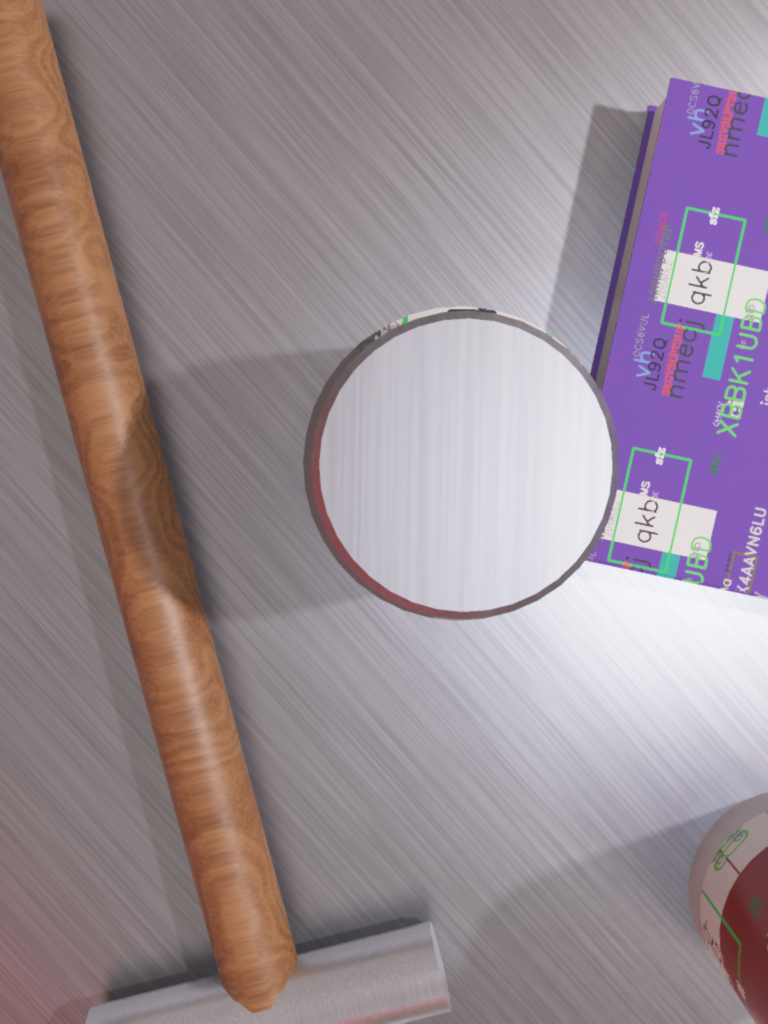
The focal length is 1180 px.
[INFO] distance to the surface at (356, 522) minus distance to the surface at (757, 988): -4.5 cm
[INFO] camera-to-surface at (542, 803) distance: 37.9 cm
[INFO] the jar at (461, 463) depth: 26.4 cm
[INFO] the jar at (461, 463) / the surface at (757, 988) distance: 16.4 cm
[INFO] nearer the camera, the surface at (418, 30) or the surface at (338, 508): the surface at (338, 508)
